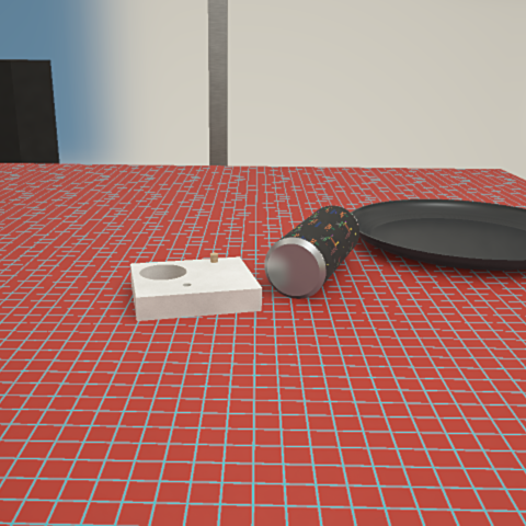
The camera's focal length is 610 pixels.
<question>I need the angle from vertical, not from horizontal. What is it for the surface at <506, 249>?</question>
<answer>approx. 90°</answer>
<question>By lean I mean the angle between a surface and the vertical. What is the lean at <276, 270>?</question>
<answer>approx. 0°</answer>
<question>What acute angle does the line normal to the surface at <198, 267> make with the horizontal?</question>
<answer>approx. 90°</answer>
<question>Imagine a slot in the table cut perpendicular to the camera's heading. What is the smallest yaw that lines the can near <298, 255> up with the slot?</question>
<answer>approx. 69°</answer>
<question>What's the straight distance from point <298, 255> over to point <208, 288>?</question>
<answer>approx. 3 inches</answer>
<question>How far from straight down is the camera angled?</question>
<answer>approx. 71°</answer>
